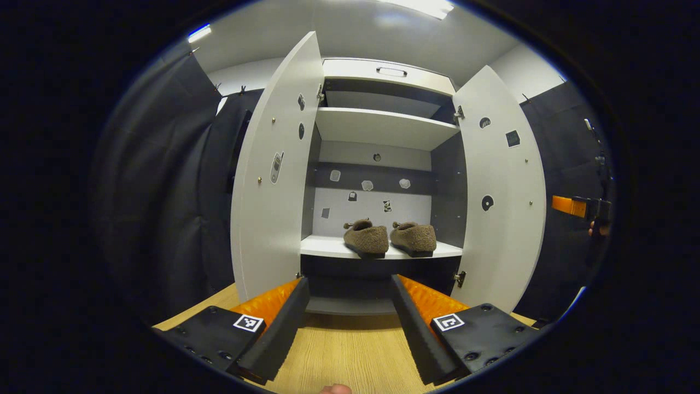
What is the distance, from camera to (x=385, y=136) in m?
0.636

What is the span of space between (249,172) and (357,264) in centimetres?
64.2

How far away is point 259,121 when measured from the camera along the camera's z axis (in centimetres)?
17.4

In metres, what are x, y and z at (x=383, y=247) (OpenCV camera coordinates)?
(0.077, 0.124, 0.371)

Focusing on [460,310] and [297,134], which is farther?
[297,134]

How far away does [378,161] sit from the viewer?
2.304ft

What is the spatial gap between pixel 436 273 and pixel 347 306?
36.0 centimetres

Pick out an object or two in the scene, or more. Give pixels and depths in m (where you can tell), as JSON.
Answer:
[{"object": "light wooden floor", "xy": [344, 355]}, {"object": "tall white shoe cabinet", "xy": [383, 82], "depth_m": 0.482}]

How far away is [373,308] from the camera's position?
467 millimetres

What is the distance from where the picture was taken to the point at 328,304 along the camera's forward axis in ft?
1.600

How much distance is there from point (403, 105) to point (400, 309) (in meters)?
0.761

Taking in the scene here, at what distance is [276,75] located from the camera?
18.1cm

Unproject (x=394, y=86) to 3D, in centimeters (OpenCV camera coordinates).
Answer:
(16.5, -45.8, 49.7)

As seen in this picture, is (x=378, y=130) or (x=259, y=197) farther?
(x=378, y=130)

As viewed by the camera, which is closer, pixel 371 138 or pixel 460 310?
pixel 460 310

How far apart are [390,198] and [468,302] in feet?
1.757

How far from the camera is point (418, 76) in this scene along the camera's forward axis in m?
0.453

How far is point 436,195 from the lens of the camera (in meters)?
0.656
